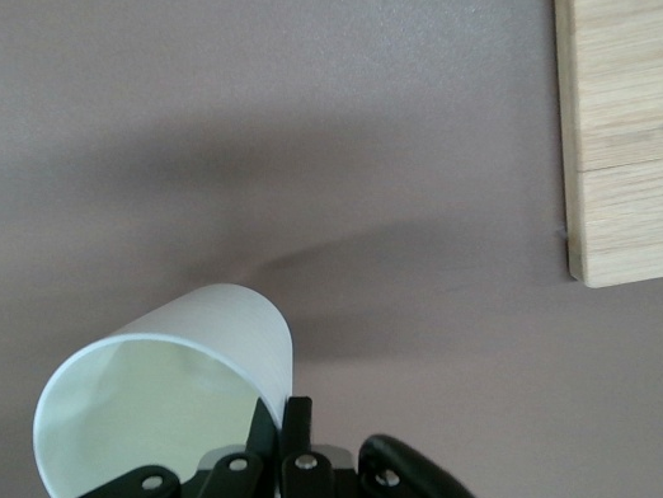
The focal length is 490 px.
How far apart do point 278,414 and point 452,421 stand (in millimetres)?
150

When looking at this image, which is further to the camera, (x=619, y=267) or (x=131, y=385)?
(x=619, y=267)

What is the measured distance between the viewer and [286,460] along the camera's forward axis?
0.118 meters

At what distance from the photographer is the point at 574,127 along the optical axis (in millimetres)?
208

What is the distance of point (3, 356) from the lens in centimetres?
24.9

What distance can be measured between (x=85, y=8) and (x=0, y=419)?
21.7cm

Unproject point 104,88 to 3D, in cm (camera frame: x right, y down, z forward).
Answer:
(-10.0, -7.1, 21.1)

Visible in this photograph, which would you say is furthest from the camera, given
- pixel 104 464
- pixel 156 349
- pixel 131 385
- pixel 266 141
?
pixel 266 141

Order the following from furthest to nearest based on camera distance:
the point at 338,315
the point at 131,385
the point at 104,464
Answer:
the point at 338,315, the point at 131,385, the point at 104,464

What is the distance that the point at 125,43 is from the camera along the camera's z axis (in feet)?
0.675

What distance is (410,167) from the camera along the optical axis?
22.4 centimetres

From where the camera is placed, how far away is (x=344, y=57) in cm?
20.9

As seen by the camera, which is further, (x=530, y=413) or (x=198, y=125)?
(x=530, y=413)

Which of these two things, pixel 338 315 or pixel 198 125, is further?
pixel 338 315

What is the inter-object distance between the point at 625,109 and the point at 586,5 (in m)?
0.045

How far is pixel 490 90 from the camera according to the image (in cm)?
21.4

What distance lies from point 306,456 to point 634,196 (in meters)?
0.182

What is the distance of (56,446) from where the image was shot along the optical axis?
0.140 meters

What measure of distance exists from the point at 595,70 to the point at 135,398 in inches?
8.68

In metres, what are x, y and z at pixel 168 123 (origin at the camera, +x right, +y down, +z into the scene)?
(-0.073, -0.056, 0.216)

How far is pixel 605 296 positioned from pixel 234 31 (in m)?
0.213

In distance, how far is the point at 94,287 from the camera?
0.239 metres

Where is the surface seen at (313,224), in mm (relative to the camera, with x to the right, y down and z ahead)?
(-9, -12, 231)
